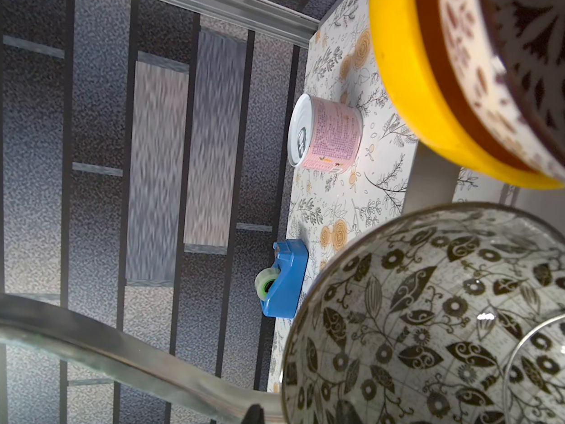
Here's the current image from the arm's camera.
camera fixed. does the leaf-patterned bowl at x=446, y=349 move left or right to get centred horizontally? Answer: left
From the leaf-patterned bowl at x=446, y=349, in which camera directions and by how much does the yellow bowl at x=412, y=65 lie? Left/right, up/down, forward/back please. Measure in cm. Positive means right and up and forward. Answer: [-4.5, +9.3, -7.4]
